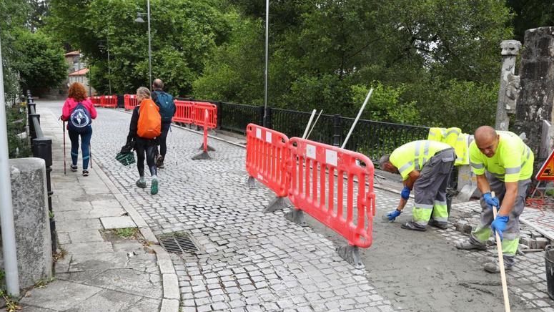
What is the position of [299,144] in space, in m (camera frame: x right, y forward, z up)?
(0.30, 6.18, 0.15)

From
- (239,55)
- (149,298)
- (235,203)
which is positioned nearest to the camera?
(149,298)

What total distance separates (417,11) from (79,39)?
115 ft

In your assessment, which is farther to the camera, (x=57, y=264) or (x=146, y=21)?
(x=146, y=21)

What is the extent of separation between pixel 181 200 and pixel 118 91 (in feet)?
109

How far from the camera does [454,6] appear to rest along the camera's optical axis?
14.8 meters

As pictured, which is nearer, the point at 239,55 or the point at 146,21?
the point at 239,55

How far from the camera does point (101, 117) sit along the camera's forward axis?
78.4 ft

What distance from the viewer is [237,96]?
66.4 ft

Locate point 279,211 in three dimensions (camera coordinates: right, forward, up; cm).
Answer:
(3, 691, -81)

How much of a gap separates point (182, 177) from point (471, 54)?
11.1 m

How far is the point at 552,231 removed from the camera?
630 centimetres

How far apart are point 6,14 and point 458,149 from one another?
27.6ft

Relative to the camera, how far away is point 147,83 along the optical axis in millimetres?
36988

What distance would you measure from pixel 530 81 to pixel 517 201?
14.7ft

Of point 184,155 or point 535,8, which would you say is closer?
point 184,155

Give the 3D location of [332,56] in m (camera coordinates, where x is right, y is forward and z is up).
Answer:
(1.81, 15.24, 3.23)

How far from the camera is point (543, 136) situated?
328 inches

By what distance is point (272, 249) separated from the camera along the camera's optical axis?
5.38m

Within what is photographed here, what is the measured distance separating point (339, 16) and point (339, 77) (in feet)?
6.85

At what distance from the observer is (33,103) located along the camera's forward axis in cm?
1026

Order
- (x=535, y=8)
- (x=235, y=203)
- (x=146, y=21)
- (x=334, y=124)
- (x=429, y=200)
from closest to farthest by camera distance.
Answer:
(x=429, y=200)
(x=235, y=203)
(x=334, y=124)
(x=535, y=8)
(x=146, y=21)

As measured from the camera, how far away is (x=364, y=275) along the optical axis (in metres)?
4.68
